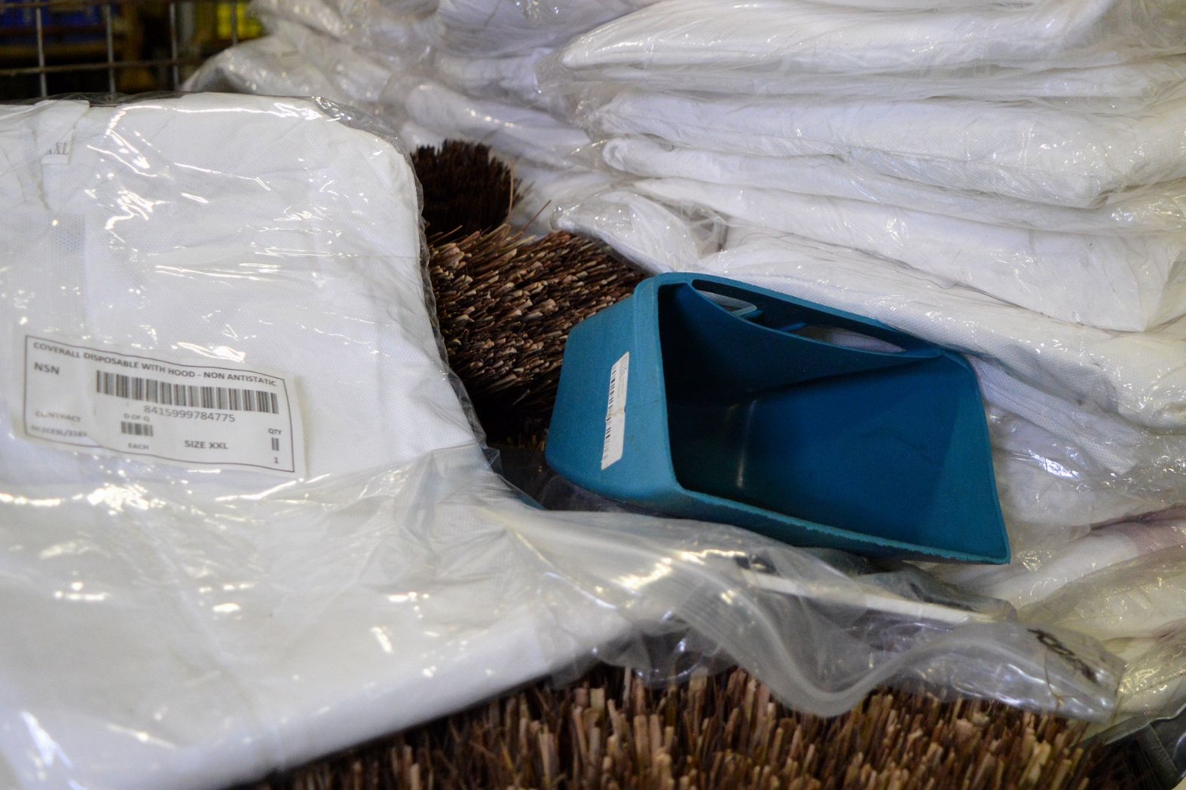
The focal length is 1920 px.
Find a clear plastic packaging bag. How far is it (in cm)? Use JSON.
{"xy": [1006, 34], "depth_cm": 69.9}
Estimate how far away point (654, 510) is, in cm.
68.1
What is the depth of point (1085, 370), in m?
0.702
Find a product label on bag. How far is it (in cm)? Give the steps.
Location: (158, 409)
Edges: (25, 382), (294, 431)
Apparent span = sqrt((294 - 25)**2 + (431 - 382)**2) = 273 px
Actual span ~ 9.6 cm
Distance from the camera = focal length * actual span / apparent span = 1920 * 9.6 / 273 = 67.5 cm
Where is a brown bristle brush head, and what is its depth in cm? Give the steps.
Location: (506, 290)
Edges: (463, 142), (542, 446)
Apparent span = sqrt((542 - 463)**2 + (446 - 142)**2) = 314 px
Actual span ~ 13.5 cm
Distance from the camera = focal length * actual span / apparent span = 1920 * 13.5 / 314 = 82.5 cm
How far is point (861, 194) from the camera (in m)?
0.790
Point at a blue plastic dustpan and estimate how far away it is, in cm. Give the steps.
Location: (777, 422)
Edges: (564, 365), (994, 483)
Apparent span = sqrt((994 - 564)**2 + (483 - 365)**2) = 446 px
Actual span ~ 17.5 cm
Distance from the camera = focal length * actual span / apparent span = 1920 * 17.5 / 446 = 75.3 cm
